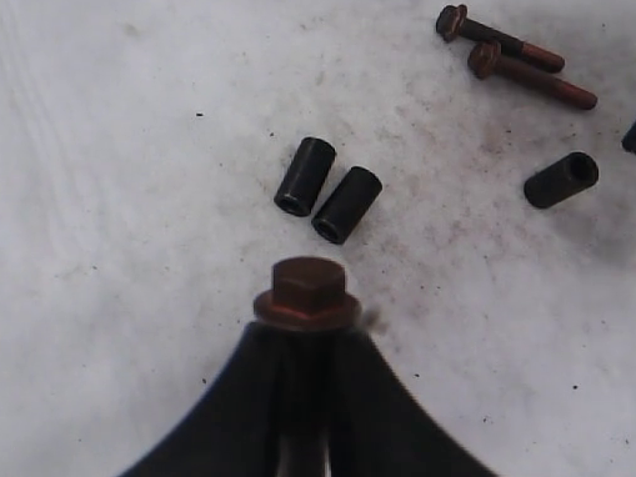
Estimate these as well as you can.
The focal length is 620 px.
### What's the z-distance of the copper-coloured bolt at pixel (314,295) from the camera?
Looks like 4.1 inches.

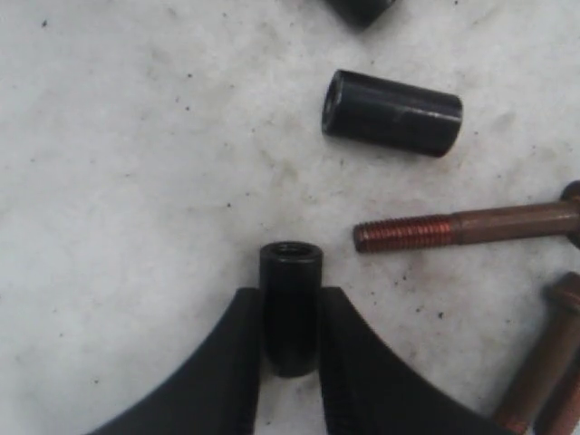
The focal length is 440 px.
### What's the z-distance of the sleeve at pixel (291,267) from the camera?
Looks like 4.4 inches.

